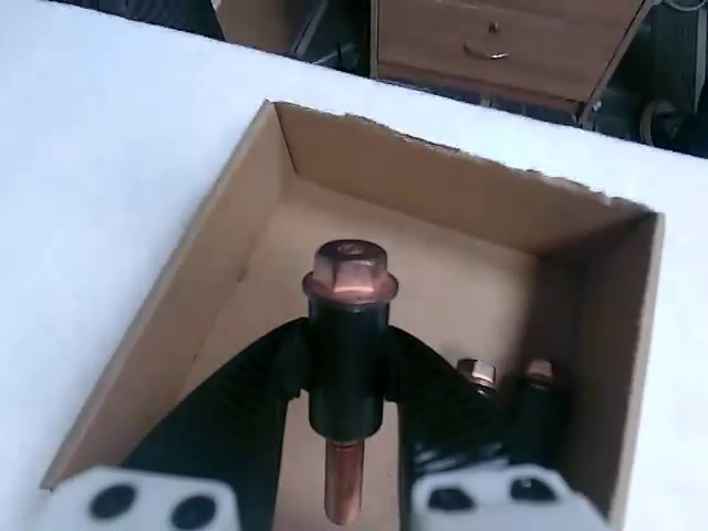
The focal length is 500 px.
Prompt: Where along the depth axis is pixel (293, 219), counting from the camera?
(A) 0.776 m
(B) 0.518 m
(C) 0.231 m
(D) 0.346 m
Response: (C) 0.231 m

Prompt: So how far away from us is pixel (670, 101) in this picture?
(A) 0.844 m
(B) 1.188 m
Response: (B) 1.188 m

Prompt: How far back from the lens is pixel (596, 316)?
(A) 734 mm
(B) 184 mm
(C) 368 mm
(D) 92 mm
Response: (B) 184 mm

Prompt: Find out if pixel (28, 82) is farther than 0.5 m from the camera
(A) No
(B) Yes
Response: (A) No

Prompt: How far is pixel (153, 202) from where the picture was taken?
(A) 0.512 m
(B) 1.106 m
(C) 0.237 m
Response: (C) 0.237 m

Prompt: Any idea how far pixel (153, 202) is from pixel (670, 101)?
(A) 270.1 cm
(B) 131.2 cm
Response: (B) 131.2 cm

